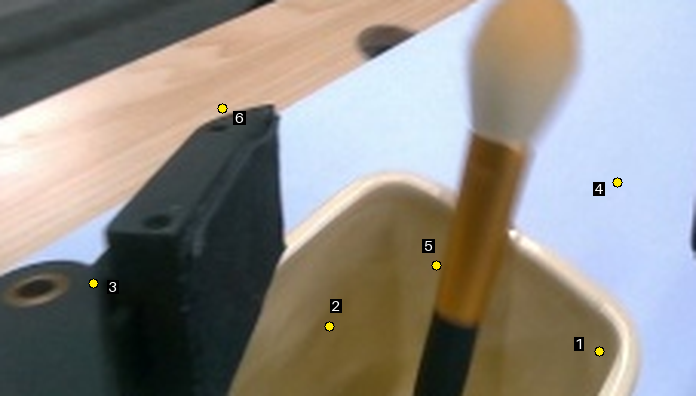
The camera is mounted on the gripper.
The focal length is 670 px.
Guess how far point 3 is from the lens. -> Roughly 7.3 cm.
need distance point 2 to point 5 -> Roughly 3.6 cm.
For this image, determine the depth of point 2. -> Roughly 19.8 cm.
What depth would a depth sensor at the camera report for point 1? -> Roughly 15.8 cm.
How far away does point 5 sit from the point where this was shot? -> Roughly 19.2 cm.
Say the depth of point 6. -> Roughly 38.4 cm.
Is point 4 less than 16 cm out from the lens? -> No.
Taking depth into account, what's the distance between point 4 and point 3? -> Roughly 32.7 cm.
